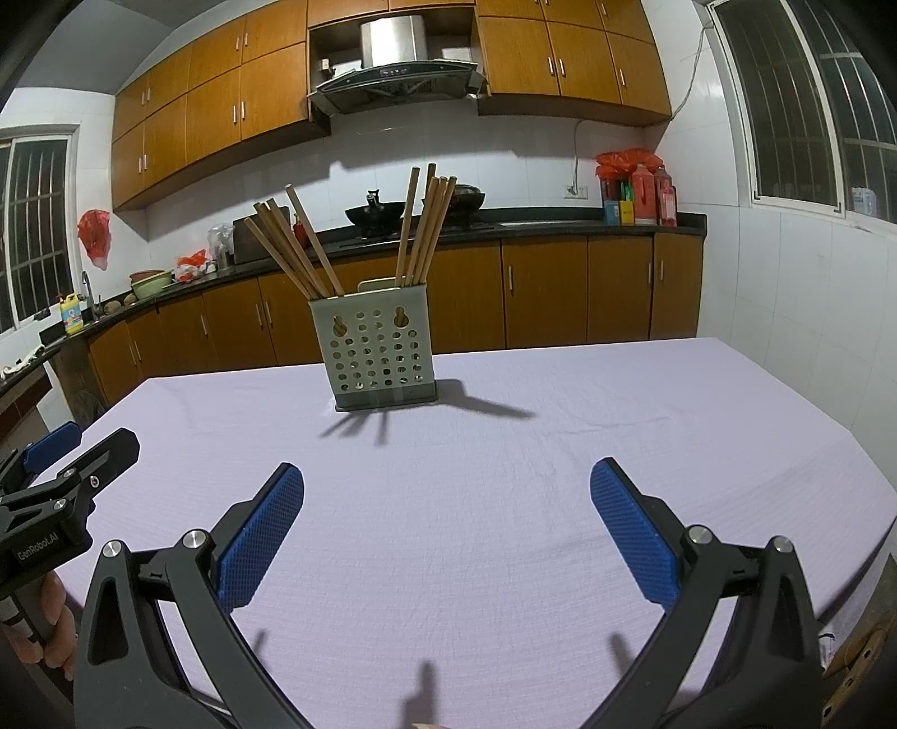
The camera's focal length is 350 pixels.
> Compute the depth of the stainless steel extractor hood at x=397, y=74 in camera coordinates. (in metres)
Approximately 1.221 metres.
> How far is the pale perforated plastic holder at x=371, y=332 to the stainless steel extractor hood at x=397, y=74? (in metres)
Straight line: 1.613 metres.
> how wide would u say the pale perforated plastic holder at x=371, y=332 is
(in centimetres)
12.9 centimetres, roughly.
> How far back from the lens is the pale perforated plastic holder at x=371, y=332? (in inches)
Estimated at 15.1 inches.
